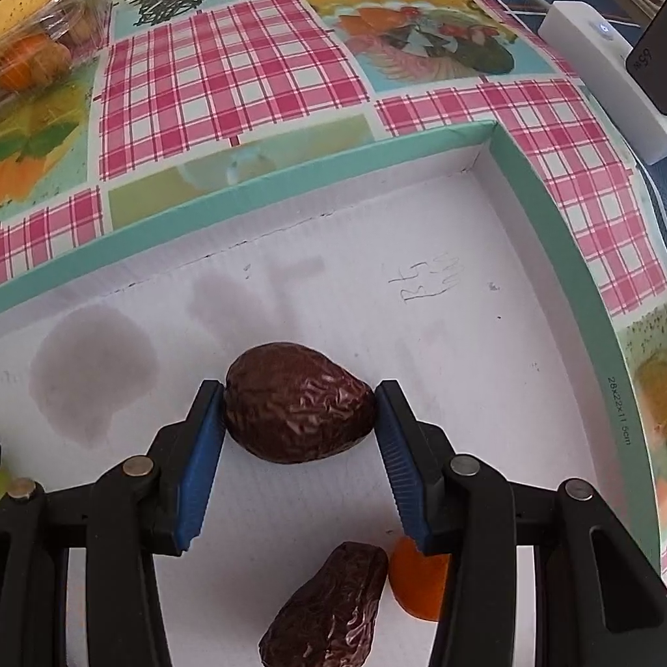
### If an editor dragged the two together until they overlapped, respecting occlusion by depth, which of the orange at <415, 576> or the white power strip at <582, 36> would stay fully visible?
The orange

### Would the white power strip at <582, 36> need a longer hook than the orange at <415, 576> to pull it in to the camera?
Yes

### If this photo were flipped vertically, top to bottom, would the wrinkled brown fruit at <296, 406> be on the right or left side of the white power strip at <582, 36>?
Left

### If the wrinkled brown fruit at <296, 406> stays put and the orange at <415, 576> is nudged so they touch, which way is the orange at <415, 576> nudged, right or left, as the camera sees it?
Left

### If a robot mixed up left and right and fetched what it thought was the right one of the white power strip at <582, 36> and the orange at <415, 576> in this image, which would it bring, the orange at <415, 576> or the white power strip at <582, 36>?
The orange

